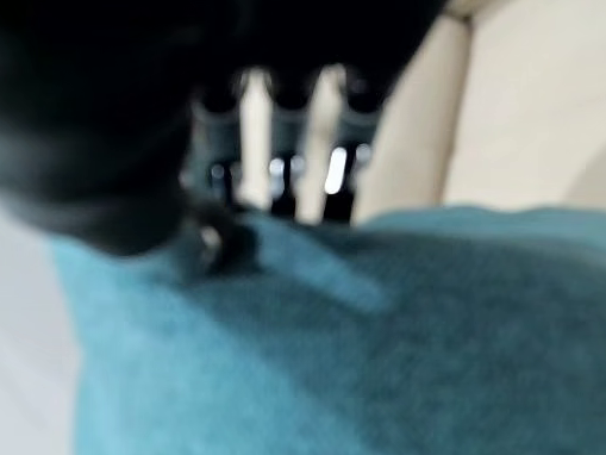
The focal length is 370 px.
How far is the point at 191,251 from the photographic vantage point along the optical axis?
8.0 cm

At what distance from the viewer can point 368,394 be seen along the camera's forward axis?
0.070 m

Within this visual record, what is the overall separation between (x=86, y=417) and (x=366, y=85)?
0.357 ft

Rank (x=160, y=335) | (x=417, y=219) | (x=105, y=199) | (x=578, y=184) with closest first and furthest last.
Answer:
(x=105, y=199)
(x=160, y=335)
(x=417, y=219)
(x=578, y=184)

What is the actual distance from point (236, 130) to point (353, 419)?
3.35 inches

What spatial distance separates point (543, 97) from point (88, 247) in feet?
1.705

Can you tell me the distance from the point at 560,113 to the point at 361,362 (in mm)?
471

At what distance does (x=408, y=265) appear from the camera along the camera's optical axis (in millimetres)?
86

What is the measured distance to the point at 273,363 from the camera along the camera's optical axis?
0.237 ft

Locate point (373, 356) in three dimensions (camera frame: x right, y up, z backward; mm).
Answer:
(13, -25, -74)

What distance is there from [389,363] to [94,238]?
0.060 meters

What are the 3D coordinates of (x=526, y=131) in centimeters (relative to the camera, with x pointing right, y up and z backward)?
(25.5, 10.9, -47.0)

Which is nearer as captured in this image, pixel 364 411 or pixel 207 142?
pixel 364 411

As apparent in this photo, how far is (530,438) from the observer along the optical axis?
0.069 m

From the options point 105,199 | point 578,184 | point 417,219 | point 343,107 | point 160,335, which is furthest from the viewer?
point 578,184

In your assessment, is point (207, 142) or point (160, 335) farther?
point (207, 142)

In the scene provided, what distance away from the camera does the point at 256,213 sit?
10.7 centimetres

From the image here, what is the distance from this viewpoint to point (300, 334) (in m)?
0.076

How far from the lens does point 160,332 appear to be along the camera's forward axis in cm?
8.0

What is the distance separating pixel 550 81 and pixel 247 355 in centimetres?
51.1

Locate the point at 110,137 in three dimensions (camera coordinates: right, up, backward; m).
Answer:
(-0.028, 0.013, -0.053)

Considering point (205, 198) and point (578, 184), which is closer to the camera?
point (205, 198)

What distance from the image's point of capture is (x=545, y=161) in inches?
17.37
